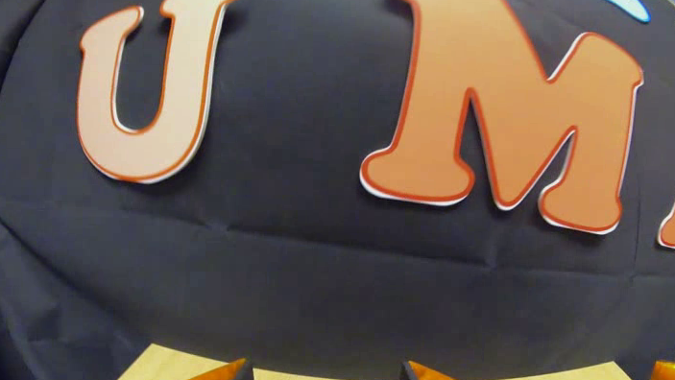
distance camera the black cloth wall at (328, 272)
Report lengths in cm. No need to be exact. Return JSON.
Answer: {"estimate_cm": 29}
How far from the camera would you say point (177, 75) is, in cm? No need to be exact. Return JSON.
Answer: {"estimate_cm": 22}
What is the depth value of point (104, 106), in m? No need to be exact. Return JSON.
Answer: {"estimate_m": 0.23}
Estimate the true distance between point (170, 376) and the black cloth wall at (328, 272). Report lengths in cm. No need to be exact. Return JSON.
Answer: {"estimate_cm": 33}
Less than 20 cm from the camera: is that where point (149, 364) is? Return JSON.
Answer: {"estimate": false}
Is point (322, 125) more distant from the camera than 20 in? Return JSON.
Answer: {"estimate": false}
